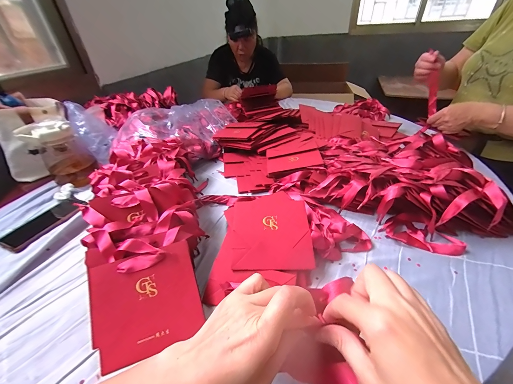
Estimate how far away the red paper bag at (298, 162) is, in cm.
59.8
